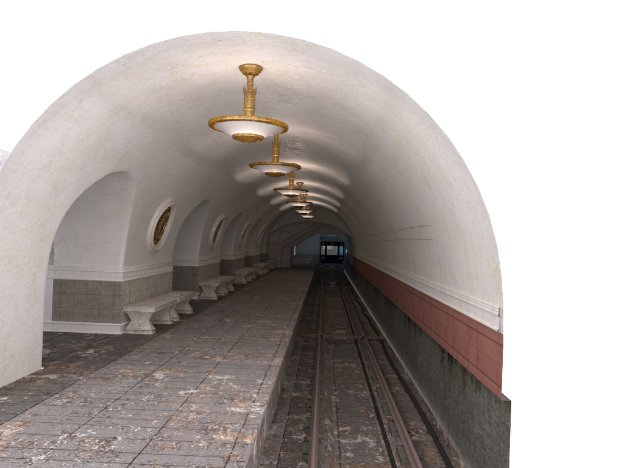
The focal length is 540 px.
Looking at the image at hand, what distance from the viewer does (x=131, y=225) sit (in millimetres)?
10039

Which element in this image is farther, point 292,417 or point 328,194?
point 328,194

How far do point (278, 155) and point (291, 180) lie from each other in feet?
15.9

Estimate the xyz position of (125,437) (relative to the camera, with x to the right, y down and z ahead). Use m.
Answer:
(-1.70, 1.85, 4.93)

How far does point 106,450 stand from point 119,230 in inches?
234

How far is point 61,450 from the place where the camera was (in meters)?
4.57

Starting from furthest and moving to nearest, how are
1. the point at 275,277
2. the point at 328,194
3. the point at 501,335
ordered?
1. the point at 275,277
2. the point at 328,194
3. the point at 501,335

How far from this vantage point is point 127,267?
33.6 ft

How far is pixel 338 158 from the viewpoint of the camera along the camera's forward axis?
40.2ft

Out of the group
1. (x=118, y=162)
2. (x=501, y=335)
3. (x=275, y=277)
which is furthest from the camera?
(x=275, y=277)

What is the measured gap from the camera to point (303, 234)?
36152 mm

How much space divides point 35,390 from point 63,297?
4085 mm

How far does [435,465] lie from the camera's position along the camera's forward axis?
23.2 feet

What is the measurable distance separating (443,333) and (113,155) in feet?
18.3

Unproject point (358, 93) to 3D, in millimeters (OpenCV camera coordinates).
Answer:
(577, -1737, 6684)

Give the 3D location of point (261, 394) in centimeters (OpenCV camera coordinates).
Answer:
(-61, 191, 644)

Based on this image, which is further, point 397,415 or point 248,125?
point 397,415

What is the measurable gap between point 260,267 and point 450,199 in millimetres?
21799

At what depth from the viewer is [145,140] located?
27.2 feet

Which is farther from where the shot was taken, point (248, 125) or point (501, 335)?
point (248, 125)

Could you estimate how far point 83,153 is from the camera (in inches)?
277

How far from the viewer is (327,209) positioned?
108 ft

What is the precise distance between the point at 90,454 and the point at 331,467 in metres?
3.47
